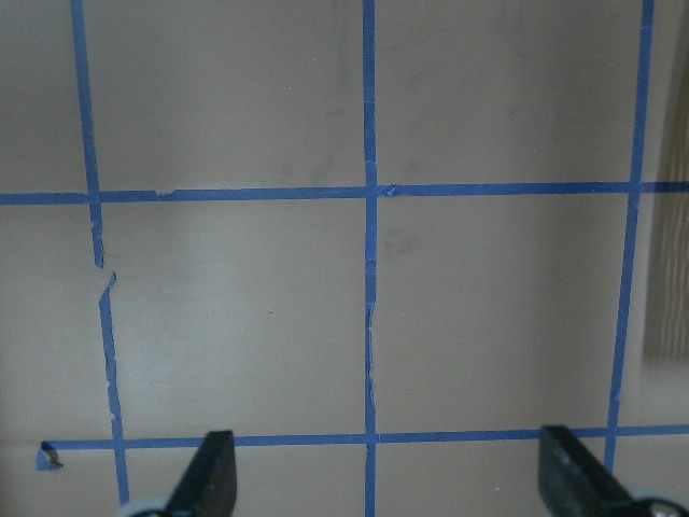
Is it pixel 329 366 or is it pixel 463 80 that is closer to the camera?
pixel 463 80

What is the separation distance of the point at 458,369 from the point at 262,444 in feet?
0.670

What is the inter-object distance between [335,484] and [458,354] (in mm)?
180

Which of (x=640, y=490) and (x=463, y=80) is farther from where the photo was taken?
(x=640, y=490)

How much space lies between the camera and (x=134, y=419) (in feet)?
1.576

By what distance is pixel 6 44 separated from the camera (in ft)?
1.358

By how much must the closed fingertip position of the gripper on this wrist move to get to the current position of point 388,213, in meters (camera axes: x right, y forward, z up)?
(0.025, 0.287, 0.099)

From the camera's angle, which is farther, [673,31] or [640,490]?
[640,490]

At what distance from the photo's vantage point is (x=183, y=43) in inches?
16.38

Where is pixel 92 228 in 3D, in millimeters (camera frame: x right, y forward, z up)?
(-226, 445, 28)

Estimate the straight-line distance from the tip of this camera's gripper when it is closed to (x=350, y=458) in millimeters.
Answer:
363

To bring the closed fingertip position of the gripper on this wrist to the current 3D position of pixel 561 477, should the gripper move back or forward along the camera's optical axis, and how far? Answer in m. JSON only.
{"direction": "back", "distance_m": 0.031}

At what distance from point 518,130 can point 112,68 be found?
35.0cm

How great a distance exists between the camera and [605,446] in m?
0.497

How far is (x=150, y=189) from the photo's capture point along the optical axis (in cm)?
43.9

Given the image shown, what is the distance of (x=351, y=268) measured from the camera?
45.6 cm

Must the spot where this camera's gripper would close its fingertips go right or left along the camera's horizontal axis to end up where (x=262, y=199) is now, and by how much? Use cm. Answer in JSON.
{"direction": "left", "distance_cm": 8.6}

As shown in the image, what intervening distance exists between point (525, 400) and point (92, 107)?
0.477 m

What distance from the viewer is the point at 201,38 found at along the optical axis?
1.362ft

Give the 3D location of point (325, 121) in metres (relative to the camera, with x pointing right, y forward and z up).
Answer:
(-0.017, 0.430, 0.119)

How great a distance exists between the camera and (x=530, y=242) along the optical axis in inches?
17.90

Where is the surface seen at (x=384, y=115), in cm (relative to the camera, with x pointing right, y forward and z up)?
(3.3, 43.0, 12.4)

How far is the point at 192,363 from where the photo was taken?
471mm

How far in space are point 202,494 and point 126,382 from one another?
405 millimetres

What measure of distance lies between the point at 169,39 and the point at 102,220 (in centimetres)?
16.6
